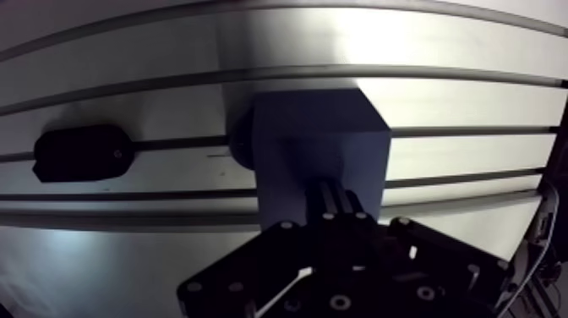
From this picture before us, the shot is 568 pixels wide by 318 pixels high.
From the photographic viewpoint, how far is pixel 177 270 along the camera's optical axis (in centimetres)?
30.6

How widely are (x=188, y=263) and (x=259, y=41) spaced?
216mm

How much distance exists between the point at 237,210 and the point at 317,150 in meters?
0.13

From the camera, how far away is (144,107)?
0.23 m

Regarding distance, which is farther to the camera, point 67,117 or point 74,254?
point 74,254

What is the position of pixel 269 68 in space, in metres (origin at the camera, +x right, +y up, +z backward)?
(-0.002, 0.065, -0.219)

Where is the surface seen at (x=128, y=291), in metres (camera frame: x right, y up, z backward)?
(-0.167, -0.151, -0.331)

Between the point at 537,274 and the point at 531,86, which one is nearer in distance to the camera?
the point at 531,86

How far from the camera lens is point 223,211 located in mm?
283

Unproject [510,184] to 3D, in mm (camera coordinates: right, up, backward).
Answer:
(249, -23, -271)

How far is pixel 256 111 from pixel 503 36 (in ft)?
0.67

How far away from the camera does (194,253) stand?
0.29m

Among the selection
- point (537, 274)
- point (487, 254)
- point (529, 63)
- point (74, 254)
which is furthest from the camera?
point (537, 274)

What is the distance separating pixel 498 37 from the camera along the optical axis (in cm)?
19.6

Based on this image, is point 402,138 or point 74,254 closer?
point 402,138

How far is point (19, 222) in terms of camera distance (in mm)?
284

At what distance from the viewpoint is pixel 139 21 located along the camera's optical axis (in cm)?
19.7

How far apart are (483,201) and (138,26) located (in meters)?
0.34

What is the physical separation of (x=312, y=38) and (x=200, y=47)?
7.5cm

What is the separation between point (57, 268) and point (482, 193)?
0.49 metres

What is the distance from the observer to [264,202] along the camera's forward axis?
0.600ft

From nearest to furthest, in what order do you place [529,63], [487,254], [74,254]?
1. [487,254]
2. [529,63]
3. [74,254]

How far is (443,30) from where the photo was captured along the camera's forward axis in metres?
0.20
